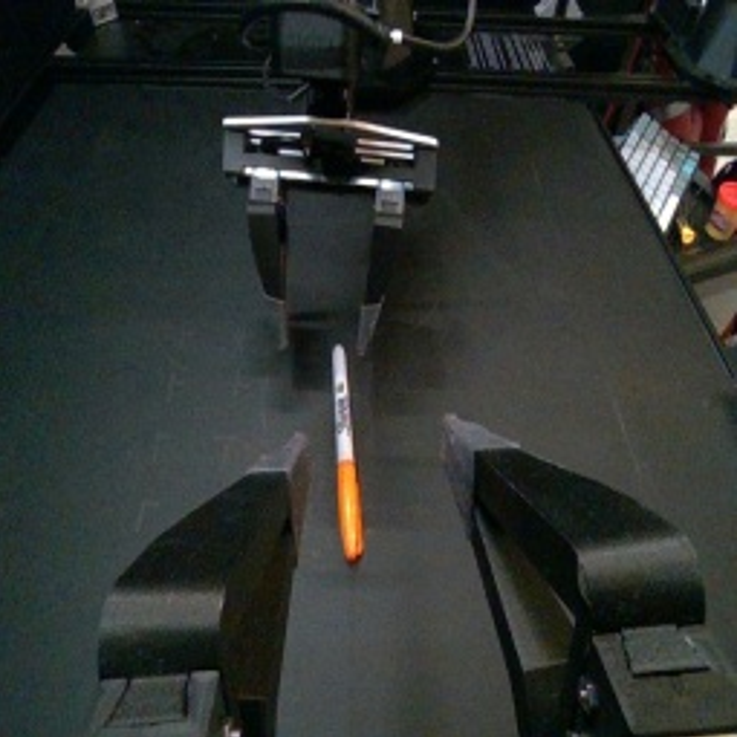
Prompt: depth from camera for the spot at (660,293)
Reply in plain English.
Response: Looks like 0.424m.

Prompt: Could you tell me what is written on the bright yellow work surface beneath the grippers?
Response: The work surface is not bright yellow but black or dark grey, and no writing is discernible on it.

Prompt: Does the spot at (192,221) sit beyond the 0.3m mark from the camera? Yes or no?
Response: yes

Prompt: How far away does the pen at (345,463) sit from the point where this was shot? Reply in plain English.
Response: It's about 0.309m away.

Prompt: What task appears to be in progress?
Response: Picking up or handing over a marker

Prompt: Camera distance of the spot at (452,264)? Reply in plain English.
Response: 0.429m.

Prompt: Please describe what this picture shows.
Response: Two robotic grippers face each other over a dark work surface, with a marker lying between them and some assorted items visible beyond the right edge of the surface.

